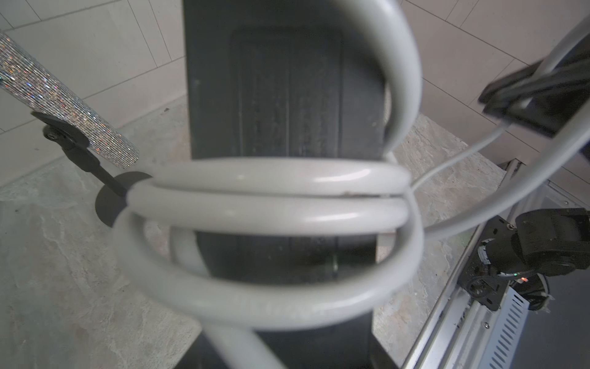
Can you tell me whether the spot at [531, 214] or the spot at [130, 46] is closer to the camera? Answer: the spot at [531, 214]
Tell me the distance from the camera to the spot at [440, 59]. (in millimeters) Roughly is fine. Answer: 558 millimeters
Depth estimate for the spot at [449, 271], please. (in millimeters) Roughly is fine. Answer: 412 millimeters
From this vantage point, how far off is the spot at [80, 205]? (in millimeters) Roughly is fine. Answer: 385 millimeters
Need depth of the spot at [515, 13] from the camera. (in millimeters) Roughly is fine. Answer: 438 millimeters
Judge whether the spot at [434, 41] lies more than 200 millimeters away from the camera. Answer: yep
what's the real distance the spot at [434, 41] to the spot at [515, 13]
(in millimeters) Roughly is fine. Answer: 143 millimeters
